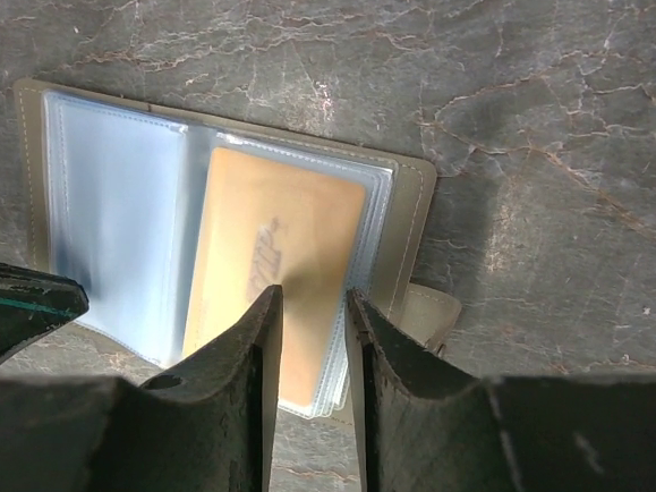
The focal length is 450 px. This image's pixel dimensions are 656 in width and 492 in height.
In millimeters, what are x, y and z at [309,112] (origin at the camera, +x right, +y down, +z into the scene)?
(-6, -44, 147)

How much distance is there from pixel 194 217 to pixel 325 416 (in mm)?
92

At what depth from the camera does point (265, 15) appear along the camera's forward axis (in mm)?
143

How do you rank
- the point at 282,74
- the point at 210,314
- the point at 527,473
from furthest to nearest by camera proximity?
the point at 210,314 → the point at 282,74 → the point at 527,473

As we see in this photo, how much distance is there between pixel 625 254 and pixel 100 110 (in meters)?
0.183

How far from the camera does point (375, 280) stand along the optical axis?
0.501ft

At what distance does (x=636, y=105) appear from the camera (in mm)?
124

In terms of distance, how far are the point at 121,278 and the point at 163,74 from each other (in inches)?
3.19

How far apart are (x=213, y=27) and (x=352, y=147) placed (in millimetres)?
63

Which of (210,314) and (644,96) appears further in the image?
(210,314)

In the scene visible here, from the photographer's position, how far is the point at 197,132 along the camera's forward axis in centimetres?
15.4

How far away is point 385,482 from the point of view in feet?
0.236

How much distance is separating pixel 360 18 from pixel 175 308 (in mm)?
124

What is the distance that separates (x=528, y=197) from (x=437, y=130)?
0.113ft

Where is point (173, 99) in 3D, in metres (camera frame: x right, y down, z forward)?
(-0.056, -0.053, 0.158)

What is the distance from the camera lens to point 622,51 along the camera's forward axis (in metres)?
0.122

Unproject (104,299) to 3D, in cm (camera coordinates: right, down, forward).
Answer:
(-9.3, 2.2, 18.2)

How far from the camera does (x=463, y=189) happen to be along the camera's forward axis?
0.141 m

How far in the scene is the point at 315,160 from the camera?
0.483 feet

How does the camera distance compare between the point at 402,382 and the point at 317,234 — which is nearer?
the point at 402,382

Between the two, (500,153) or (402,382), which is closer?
(402,382)

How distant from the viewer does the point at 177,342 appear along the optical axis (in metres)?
0.179

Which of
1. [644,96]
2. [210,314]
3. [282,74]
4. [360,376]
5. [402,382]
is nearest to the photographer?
[402,382]
